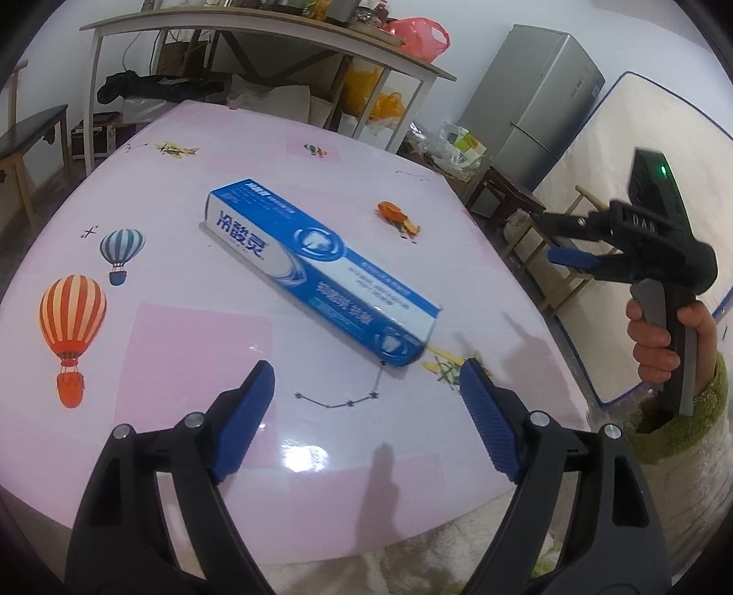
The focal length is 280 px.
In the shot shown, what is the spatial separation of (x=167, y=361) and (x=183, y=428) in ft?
0.278

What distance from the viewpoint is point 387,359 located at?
0.599ft

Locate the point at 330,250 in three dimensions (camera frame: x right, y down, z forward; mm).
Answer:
(-25, -29, 191)

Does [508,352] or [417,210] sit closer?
[508,352]

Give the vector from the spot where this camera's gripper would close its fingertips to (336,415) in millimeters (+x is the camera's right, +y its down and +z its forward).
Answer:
(-17, 35, 18)

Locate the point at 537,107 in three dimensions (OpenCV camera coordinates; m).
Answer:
(1.090, -1.190, 1.283)

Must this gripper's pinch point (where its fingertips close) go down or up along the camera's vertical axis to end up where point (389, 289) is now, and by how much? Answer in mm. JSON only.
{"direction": "up", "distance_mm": 37}

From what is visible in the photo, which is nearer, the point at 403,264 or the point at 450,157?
the point at 403,264

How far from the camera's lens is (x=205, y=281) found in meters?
0.171

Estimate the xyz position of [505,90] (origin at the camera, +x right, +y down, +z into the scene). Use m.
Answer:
(0.960, -1.412, 1.428)

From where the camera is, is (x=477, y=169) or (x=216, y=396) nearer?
(x=216, y=396)

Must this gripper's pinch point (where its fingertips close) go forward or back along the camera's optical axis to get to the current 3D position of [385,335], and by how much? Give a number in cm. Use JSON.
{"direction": "forward", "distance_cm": 4.4}

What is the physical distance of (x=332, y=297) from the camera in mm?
179

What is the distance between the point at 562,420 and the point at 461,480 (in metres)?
0.154

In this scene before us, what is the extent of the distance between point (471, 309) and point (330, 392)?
0.179 meters

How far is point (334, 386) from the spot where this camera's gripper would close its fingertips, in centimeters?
4.2

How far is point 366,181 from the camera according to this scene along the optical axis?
0.393 m

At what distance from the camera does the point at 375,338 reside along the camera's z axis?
0.586ft

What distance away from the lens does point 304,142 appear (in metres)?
0.425

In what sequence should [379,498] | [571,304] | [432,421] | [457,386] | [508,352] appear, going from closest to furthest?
[379,498], [432,421], [457,386], [508,352], [571,304]

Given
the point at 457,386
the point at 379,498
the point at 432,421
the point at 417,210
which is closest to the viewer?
the point at 379,498

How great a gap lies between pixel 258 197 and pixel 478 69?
7.731 ft

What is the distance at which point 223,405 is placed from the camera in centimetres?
7.7

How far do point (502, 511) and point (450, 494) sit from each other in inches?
2.03

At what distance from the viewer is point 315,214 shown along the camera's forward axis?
0.914ft

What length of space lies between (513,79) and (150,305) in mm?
2219

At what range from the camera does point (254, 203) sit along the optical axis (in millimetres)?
196
